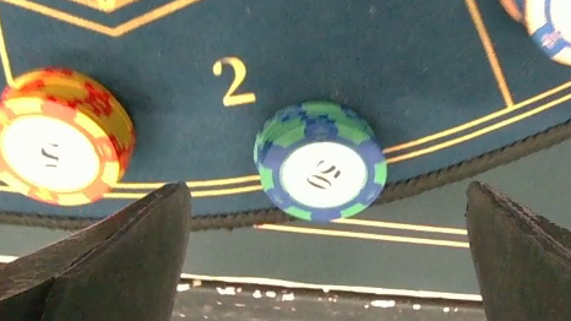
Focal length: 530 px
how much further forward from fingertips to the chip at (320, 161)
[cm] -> Roughly 2.3 centimeters.
